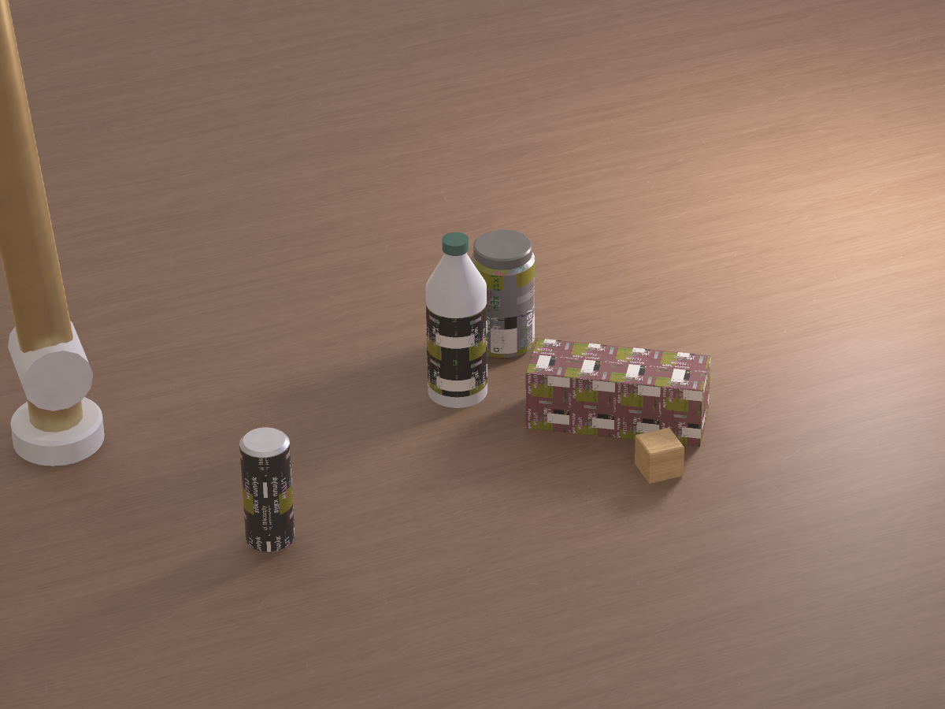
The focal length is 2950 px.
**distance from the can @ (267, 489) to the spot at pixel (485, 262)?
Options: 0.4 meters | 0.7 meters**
0.4 meters

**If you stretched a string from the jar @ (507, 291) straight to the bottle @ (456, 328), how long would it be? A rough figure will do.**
0.1 meters.

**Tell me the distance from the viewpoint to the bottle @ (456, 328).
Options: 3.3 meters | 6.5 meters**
3.3 meters

